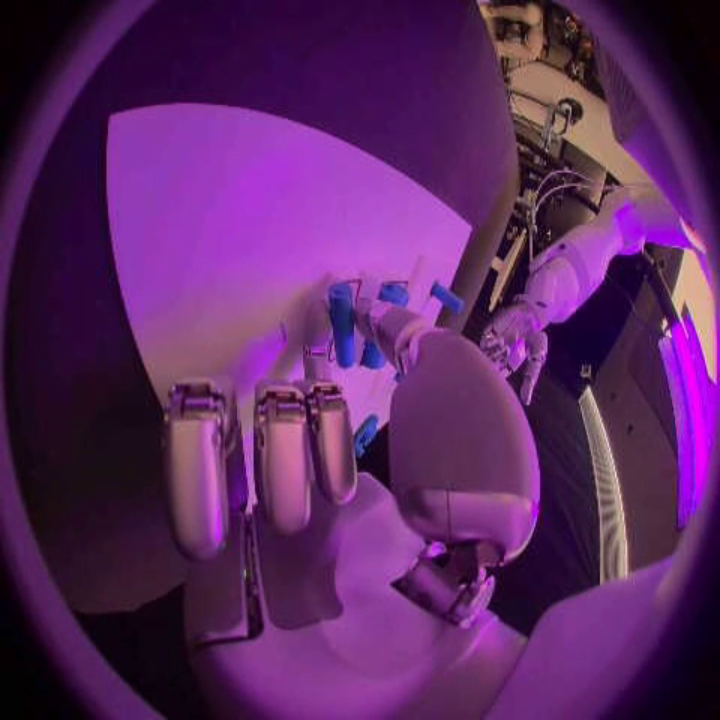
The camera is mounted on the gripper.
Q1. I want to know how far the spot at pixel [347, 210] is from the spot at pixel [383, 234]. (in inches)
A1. About 1.7 inches.

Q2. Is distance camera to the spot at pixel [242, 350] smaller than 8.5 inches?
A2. Yes.

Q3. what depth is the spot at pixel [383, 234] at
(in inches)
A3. About 5.8 inches.

